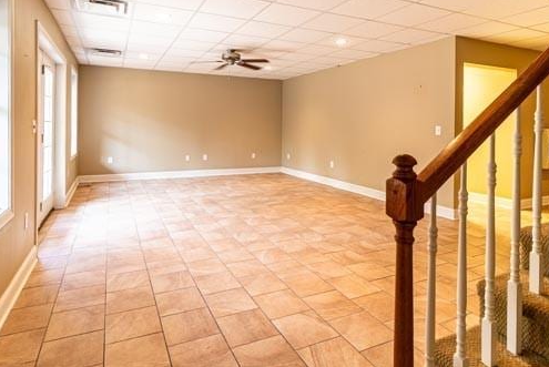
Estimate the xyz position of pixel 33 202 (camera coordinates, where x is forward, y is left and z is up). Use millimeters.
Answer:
(3151, 2216, -171)

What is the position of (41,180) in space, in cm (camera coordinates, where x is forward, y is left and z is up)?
(400, 273, 4)

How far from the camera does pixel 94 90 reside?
7085 millimetres

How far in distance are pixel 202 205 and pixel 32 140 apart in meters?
2.70

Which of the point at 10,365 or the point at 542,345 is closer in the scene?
the point at 542,345

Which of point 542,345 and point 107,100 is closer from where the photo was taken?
point 542,345

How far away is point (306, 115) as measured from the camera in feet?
26.4

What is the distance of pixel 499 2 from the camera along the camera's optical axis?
11.1 ft

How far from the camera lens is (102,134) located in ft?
23.8

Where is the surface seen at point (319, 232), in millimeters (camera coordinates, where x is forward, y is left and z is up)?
(4155, -528, -564)

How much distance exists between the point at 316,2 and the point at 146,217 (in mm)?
3347

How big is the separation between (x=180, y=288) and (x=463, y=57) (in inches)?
178

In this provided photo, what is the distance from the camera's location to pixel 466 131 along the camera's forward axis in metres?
1.19

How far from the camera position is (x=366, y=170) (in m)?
6.33

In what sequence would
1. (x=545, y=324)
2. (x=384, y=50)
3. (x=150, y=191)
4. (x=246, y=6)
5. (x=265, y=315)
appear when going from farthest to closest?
(x=150, y=191) → (x=384, y=50) → (x=246, y=6) → (x=265, y=315) → (x=545, y=324)

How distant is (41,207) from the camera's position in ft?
13.6

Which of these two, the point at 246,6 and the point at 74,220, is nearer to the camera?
the point at 246,6

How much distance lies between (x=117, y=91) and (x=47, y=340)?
6366mm

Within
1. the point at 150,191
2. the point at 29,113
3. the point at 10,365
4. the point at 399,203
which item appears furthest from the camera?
the point at 150,191

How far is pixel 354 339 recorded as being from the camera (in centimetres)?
208

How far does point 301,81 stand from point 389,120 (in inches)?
119

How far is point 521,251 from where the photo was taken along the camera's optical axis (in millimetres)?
1615

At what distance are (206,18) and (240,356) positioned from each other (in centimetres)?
349
